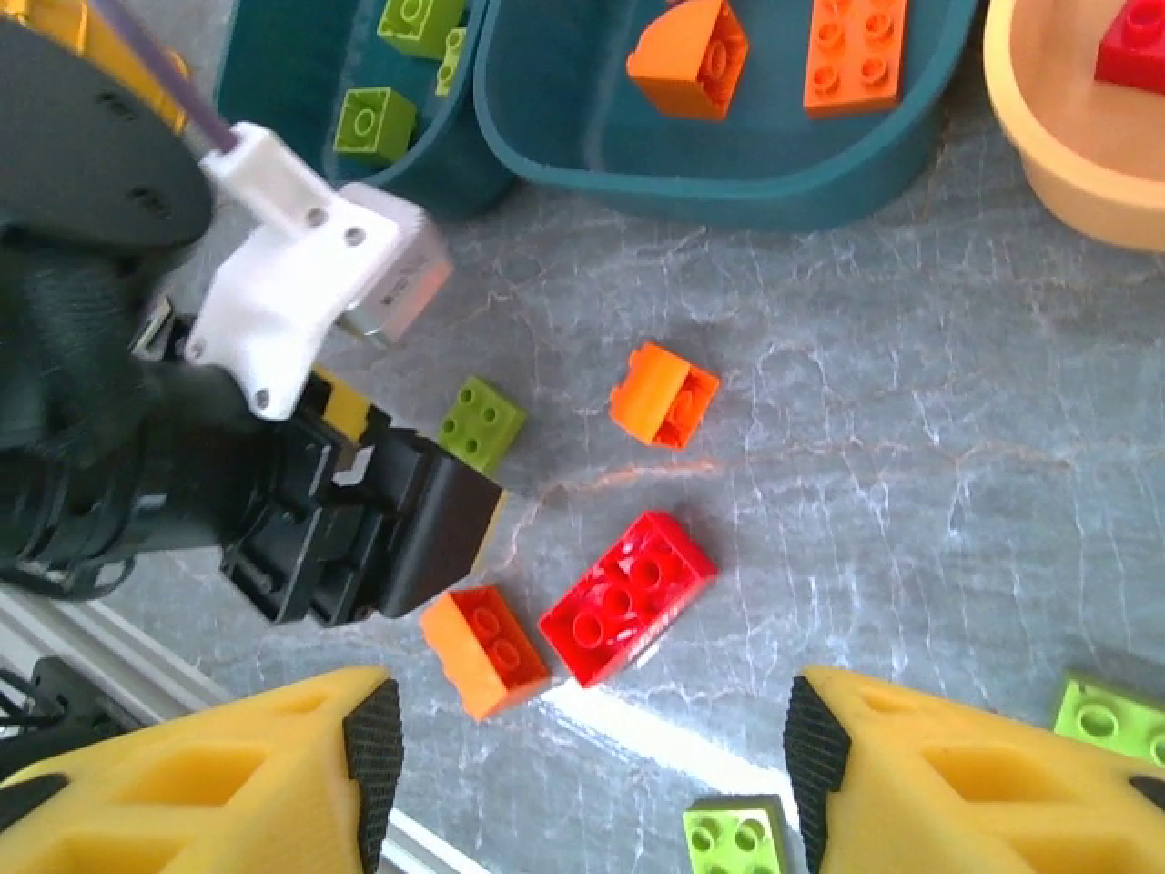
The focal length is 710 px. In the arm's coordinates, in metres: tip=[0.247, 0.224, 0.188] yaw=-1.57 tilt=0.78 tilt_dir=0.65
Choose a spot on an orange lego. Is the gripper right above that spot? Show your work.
Orange lego: at (685, 62)
Going straight down, the gripper lands at: (852, 599)
Gap right in the image ≈ -0.040 m
Gap up in the image ≈ 0.189 m
Image right, in the arm's axes = (cos(yaw), sin(yaw)) = (cos(-1.57), sin(-1.57)) = (0.001, -1.000)
Image up, in the arm's axes = (-sin(yaw), cos(yaw)) = (1.000, 0.001)
Move = gap right × image right + gap up × image up = -0.040 × (0.001, -1.000) + 0.189 × (1.000, 0.001) = (0.189, 0.040) m
Target = tip + move = (0.247, 0.224) + (0.189, 0.040) = (0.436, 0.264) m
Distance to move = √(0.189² + 0.040²) = 0.193 m
Lined up (within 0.02 m)? 0.193 ≥ 0.02, so no
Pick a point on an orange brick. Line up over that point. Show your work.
Orange brick: at (476, 636)
Going straight down, the gripper lands at: (852, 599)
Gap right in the image ≈ -0.137 m
Gap up in the image ≈ -0.018 m
Image right, in the arm's axes = (cos(yaw), sin(yaw)) = (cos(-1.57), sin(-1.57)) = (0.001, -1.000)
Image up, in the arm's axes = (-sin(yaw), cos(yaw)) = (1.000, 0.001)
Move = gap right × image right + gap up × image up = -0.137 × (0.001, -1.000) + (-0.018) × (1.000, 0.001) = (-0.018, 0.137) m
Target = tip + move = (0.247, 0.224) + (-0.018, 0.137) = (0.229, 0.361) m
Distance to move = √((-0.018)² + 0.137²) = 0.138 m
Already lined up (within 0.02 m)? 0.138 ≥ 0.02, so no
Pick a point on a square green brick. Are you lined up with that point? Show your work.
Square green brick: at (483, 423)
Going straight down, the gripper lands at: (852, 599)
Gap right in the image ≈ -0.144 m
Gap up in the image ≈ 0.069 m
Image right, in the arm's axes = (cos(yaw), sin(yaw)) = (cos(-1.57), sin(-1.57)) = (0.001, -1.000)
Image up, in the arm's axes = (-sin(yaw), cos(yaw)) = (1.000, 0.001)
Move = gap right × image right + gap up × image up = -0.144 × (0.001, -1.000) + 0.069 × (1.000, 0.001) = (0.069, 0.144) m
Target = tip + move = (0.247, 0.224) + (0.069, 0.144) = (0.316, 0.368) m
Distance to move = √(0.069² + 0.144²) = 0.160 m
Lined up (within 0.02 m)? 0.160 ≥ 0.02, so no
